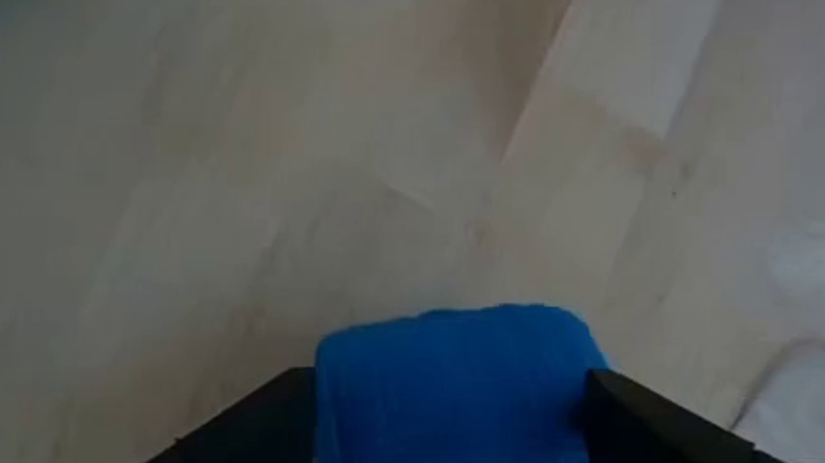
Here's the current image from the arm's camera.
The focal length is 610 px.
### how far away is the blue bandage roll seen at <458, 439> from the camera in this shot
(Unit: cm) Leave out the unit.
10.6

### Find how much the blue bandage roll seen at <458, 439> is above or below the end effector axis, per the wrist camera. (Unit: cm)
0.7 down

